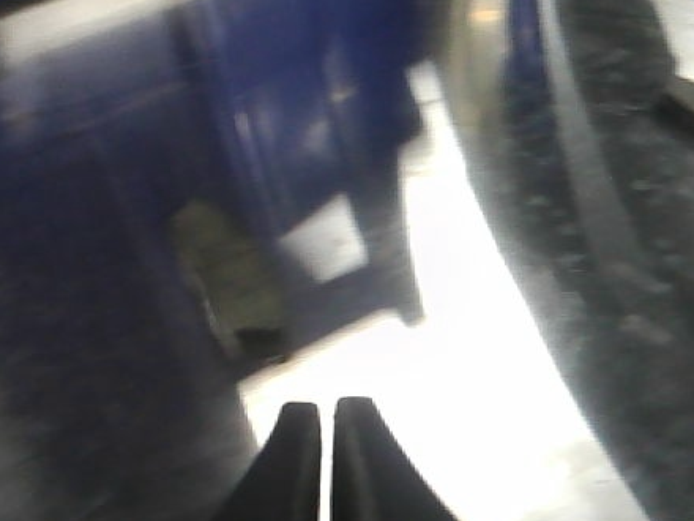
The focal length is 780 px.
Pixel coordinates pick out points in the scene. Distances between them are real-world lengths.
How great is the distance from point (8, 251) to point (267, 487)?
0.362 m

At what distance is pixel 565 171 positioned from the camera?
479mm

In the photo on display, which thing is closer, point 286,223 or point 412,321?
point 412,321

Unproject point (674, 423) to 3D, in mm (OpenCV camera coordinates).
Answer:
(147, 73, 356)

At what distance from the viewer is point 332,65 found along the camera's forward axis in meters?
0.549

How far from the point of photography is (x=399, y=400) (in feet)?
1.164

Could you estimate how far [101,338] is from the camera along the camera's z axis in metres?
0.371

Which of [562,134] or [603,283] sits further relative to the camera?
[562,134]

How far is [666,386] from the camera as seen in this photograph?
0.370m

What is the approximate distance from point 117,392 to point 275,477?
0.280m

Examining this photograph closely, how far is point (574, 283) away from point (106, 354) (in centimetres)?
24.0

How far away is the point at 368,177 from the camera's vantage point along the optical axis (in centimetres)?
46.5

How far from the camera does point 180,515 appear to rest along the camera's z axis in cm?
31.2

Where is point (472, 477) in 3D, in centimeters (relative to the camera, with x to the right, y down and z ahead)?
(5.2, 9.1, 33.0)

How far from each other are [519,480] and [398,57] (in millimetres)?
334

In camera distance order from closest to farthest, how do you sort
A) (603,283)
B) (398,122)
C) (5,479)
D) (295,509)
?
(295,509)
(5,479)
(603,283)
(398,122)

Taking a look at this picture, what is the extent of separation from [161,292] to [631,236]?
260mm

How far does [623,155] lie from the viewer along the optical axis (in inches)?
19.43

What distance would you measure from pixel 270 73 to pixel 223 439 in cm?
29.0

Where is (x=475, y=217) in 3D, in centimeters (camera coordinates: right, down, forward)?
(7.3, -2.5, 44.4)

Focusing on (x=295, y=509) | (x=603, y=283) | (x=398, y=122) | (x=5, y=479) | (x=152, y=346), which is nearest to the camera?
(x=295, y=509)

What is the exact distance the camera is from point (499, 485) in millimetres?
329

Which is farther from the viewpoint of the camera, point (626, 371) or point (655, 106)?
point (655, 106)
